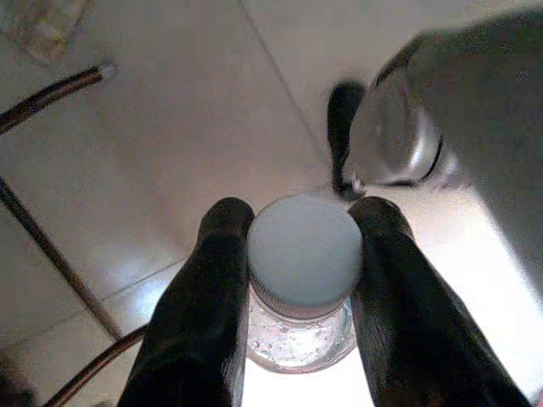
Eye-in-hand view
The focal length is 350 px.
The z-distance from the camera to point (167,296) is 0.065 m.
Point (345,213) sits 0.086 m from the camera.
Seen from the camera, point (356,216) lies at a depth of 0.093 m.
